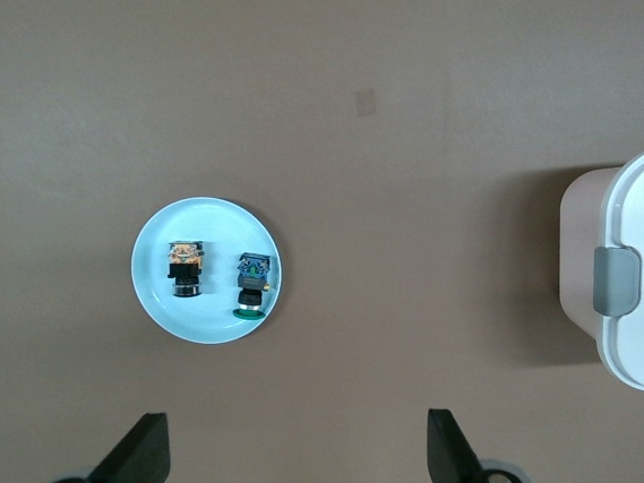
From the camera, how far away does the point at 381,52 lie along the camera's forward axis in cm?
51.6

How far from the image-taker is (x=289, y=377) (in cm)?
57.8

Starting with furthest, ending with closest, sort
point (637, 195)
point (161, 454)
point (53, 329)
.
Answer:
point (53, 329) > point (637, 195) > point (161, 454)

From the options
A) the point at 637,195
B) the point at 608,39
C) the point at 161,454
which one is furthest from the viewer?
the point at 608,39

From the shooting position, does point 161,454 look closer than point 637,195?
Yes

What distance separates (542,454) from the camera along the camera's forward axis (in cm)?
58.5

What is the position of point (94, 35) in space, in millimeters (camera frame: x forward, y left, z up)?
(521, 267, 242)

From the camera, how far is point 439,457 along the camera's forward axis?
5.07 inches

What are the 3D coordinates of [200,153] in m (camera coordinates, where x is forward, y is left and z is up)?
(0.538, 0.147, 0.107)

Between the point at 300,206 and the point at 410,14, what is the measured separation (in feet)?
0.842

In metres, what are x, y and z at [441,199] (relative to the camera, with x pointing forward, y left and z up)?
(0.539, -0.148, 0.051)

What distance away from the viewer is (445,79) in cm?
51.9

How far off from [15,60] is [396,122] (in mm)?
459

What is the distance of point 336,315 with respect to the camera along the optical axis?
0.564 metres

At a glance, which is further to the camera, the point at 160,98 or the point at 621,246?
the point at 160,98

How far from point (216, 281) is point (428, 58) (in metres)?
0.373

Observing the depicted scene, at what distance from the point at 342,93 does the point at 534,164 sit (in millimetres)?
249

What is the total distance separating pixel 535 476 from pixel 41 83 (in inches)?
32.25

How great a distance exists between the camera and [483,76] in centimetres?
51.7

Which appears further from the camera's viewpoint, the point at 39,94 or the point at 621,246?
the point at 39,94

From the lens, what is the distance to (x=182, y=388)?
1.916ft

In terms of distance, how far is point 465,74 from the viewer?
51.7 centimetres

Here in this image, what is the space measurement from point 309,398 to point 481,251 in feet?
0.970
